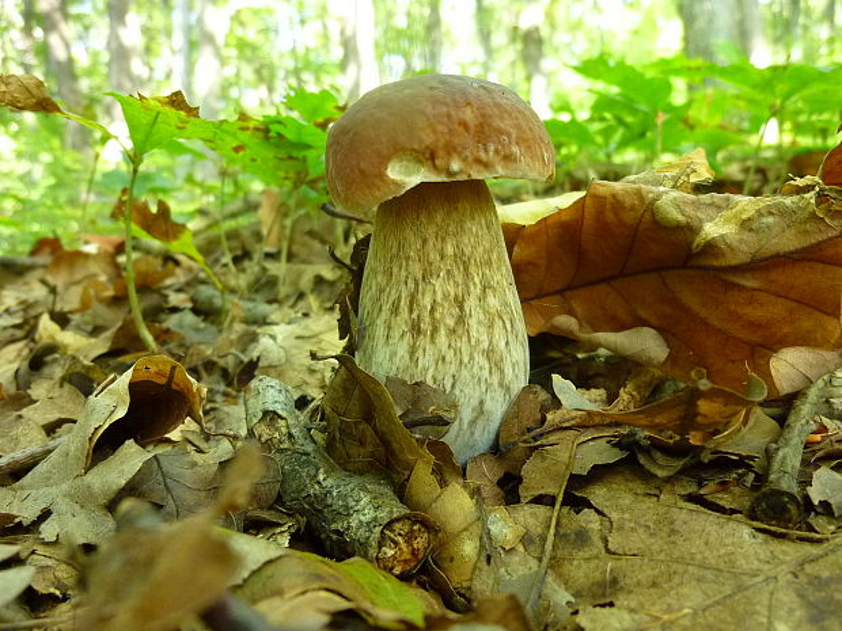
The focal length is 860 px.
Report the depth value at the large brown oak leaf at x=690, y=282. 286 millimetres.
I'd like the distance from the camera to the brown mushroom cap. Its depth is about 241 millimetres.
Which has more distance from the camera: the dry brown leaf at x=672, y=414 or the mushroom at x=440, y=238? I'd go with the mushroom.
